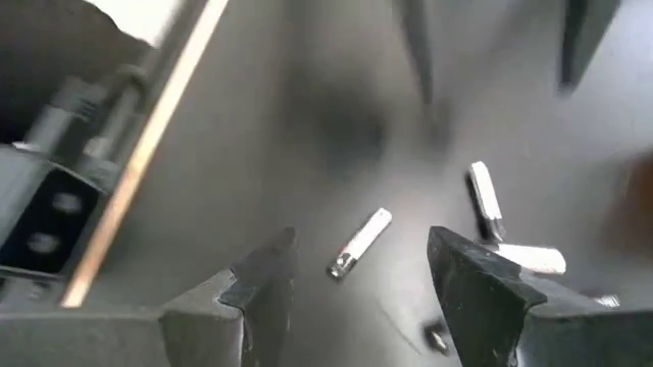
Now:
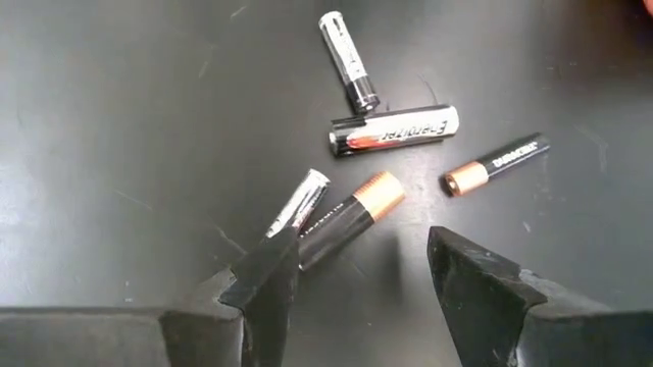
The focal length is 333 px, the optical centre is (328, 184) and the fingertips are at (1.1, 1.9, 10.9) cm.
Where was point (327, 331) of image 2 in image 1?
out of view
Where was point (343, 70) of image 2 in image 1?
[483, 207]
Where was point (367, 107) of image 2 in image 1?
[499, 239]
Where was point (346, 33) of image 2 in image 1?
[490, 183]
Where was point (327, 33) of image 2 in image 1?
[475, 177]
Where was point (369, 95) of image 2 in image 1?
[501, 229]
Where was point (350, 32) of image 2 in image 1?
[493, 184]
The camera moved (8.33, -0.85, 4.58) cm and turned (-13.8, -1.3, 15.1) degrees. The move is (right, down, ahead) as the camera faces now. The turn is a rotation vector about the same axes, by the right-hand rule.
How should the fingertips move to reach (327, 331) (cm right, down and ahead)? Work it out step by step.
Same point in image 1: out of view, so can't triangulate
Depth ≈ 13.0 cm
Right of the camera = (x − centre x) × depth ÷ focal length = (327 − 328) × 13.0 ÷ 333 = 0.0 cm
Down from the camera = (y − centre y) × depth ÷ focal length = (331 − 184) × 13.0 ÷ 333 = 5.7 cm
Offset = (right, down, depth) − fingertips = (0.0, 5.7, 13.0) − (1.1, 1.9, 10.9) = (-1.1, 3.8, 2.1) cm
Between the fingers? no
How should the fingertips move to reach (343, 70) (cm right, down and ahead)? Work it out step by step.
Same point in image 1: (483, 207)
Lens distortion: small
Corrected for the turn = (483, 207) rotated by (13.8, 1.3, -15.1) degrees = (487, 83)
Parallax in x = 487 − 343 = 144 px
Pixels from centre = 487 − 328 = 159 px
Depth = (focal length × move right − pixels from centre × move ahead) ÷ parallax = (333 × 8.33 − 159 × 4.58) ÷ 144 = (2773.89 − 728.22) ÷ 144 = 2045.67 ÷ 144 = 14.2 cm
Right of the camera = (x − centre x) × depth ÷ focal length = (343 − 328) × 14.2 ÷ 333 = 0.6 cm
Down from the camera = (y − centre y) × depth ÷ focal length = (70 − 184) × 14.2 ÷ 333 = -4.9 cm
Offset = (right, down, depth) − fingertips = (0.6, -4.9, 14.2) − (1.1, 1.9, 10.9) = (-0.5, -6.8, 3.3) cm
Between the fingers? no
